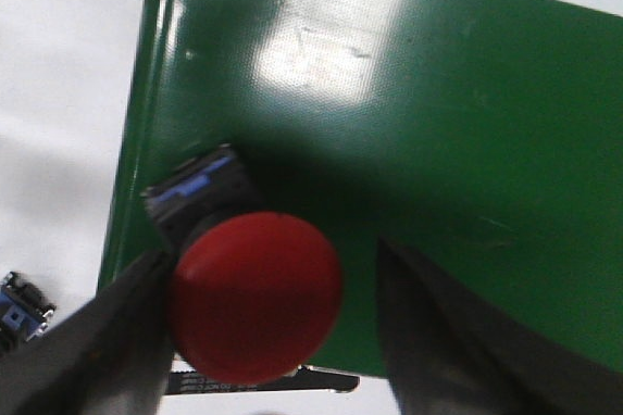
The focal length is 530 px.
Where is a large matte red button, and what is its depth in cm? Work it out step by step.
Position in the image: (257, 287)
Opposite edges: (248, 384), (262, 212)
Apparent size = sqrt((262 - 248)^2 + (384 - 212)^2) = 173 px
Physical size: about 3.5 cm
Depth = focal length * physical size / apparent size = 530 * 3.5 / 173 = 10.7 cm
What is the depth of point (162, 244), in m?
0.190
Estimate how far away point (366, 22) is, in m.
0.178
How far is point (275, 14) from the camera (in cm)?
17.5
